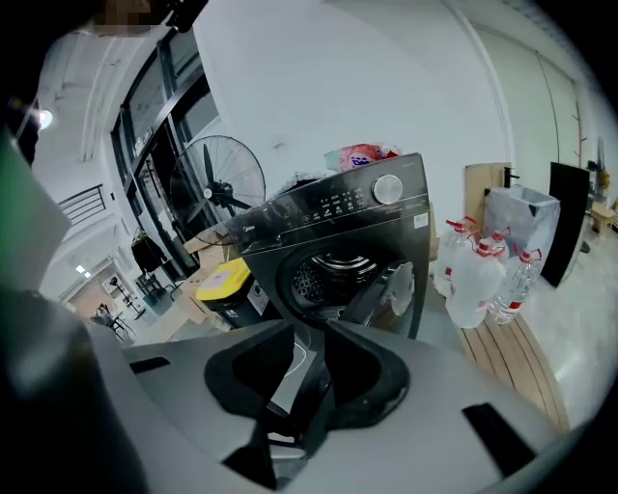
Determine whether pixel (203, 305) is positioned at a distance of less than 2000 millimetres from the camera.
Yes
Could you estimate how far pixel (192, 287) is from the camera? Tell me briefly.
Approximately 1035 millimetres.
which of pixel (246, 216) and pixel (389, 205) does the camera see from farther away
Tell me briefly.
Probably pixel (246, 216).
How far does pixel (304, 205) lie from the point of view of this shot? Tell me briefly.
334 millimetres.
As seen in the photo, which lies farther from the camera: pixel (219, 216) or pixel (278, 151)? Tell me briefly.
Pixel (219, 216) lies farther out.
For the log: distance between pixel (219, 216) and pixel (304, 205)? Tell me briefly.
About 1705 millimetres.
